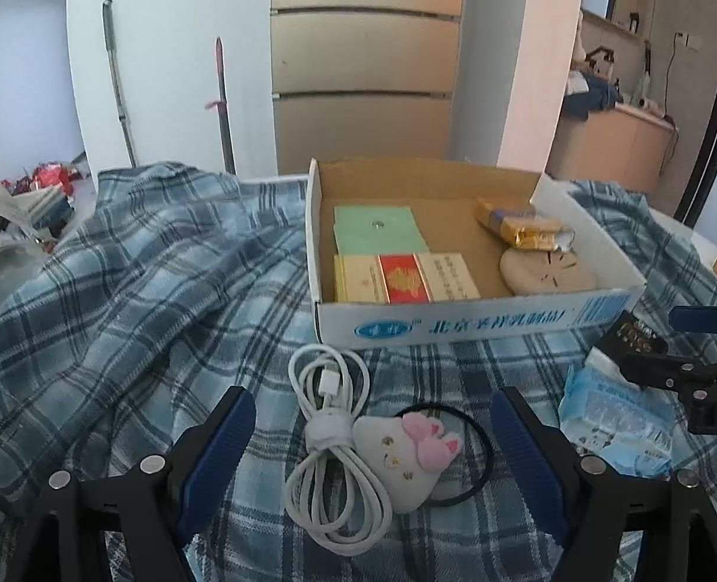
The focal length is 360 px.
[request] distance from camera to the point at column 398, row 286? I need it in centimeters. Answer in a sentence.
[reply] From the lens, the point at column 398, row 286 is about 21.5 cm away.
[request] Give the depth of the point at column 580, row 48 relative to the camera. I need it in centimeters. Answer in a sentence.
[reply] The range from the camera to the point at column 580, row 48 is 91.1 cm.
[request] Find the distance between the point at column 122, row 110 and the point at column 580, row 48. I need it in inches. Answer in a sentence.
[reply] The distance from the point at column 122, row 110 to the point at column 580, row 48 is 72.1 in.
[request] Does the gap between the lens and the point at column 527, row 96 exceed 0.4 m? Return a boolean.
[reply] true
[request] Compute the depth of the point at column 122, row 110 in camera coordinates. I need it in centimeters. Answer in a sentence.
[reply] The camera sees the point at column 122, row 110 at a depth of 115.5 cm.
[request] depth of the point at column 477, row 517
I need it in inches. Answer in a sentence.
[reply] In this image, the depth of the point at column 477, row 517 is roughly 5.3 in.
